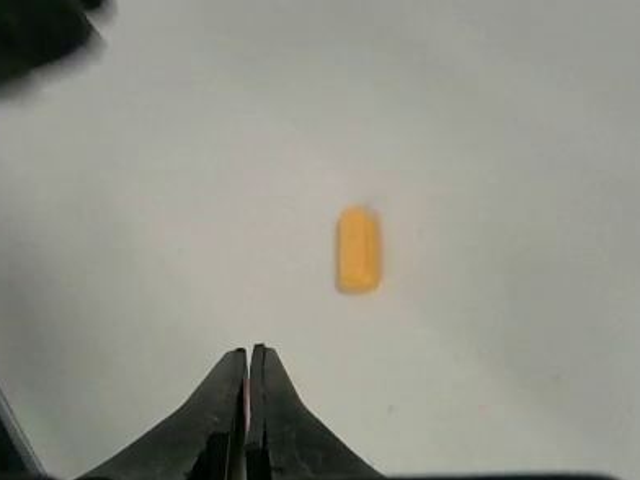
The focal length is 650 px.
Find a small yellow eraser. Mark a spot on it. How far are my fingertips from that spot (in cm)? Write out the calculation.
Where the fingertips would meet: pixel (250, 362), depth ≈ 14.9 cm
Small yellow eraser: pixel (358, 224), depth ≈ 37.2 cm
Ahead = object depth - fingertip depth = 37.2 - 14.9 = 22.3 cm
Right of the fingertips ≈ 5.4 cm
Down from the fingertips ≈ -5.1 cm
Distance = √(ahead² + right² + down²) = √(22.3² + 5.4² + (-5.1)²) = 23.5 cm
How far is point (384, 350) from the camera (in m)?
0.35
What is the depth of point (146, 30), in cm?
52.4
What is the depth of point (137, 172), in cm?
47.6
